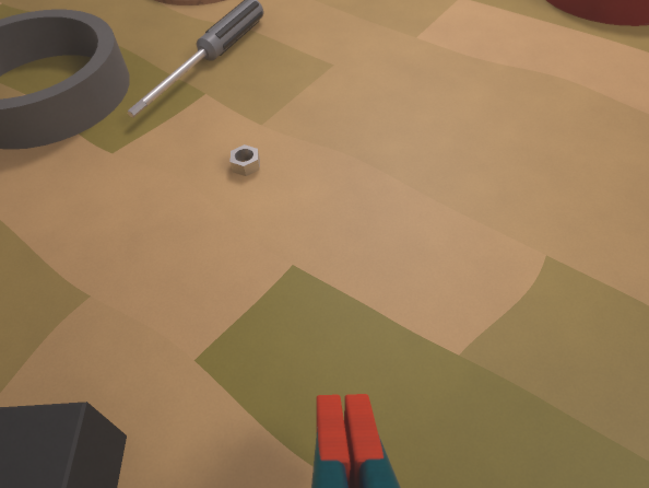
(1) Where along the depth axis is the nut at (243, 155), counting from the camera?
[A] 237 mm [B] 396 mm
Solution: [A]
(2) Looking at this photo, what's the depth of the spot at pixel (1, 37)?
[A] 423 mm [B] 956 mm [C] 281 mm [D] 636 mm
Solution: [C]
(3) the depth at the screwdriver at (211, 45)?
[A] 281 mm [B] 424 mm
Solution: [A]
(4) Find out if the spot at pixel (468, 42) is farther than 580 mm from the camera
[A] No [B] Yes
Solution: [A]
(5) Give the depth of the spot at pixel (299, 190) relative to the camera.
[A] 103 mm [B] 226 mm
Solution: [B]
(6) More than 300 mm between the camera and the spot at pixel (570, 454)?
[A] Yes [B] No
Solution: [B]
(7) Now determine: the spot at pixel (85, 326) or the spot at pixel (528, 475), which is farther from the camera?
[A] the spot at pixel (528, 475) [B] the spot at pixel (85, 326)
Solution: [B]
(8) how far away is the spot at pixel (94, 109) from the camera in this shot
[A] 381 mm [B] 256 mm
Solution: [B]
